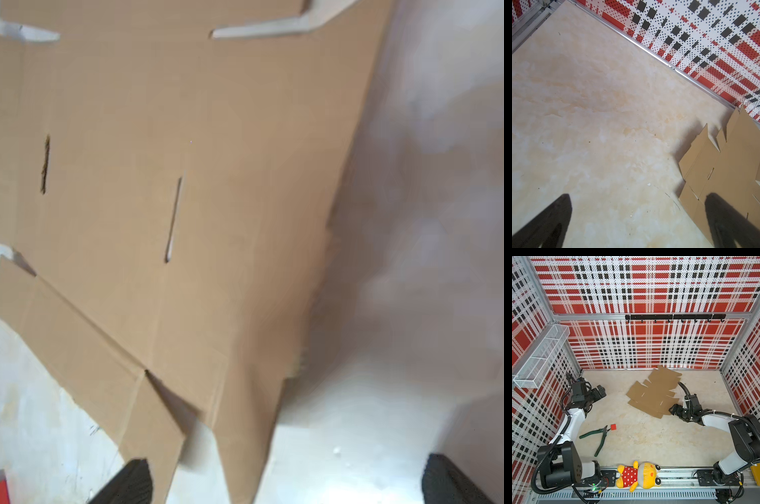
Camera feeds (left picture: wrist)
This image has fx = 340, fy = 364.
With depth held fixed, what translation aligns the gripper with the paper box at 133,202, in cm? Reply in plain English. 7.6 cm to the left and 4.5 cm up in the gripper's frame.
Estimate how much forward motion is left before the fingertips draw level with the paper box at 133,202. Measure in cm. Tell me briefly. 11.6 cm.
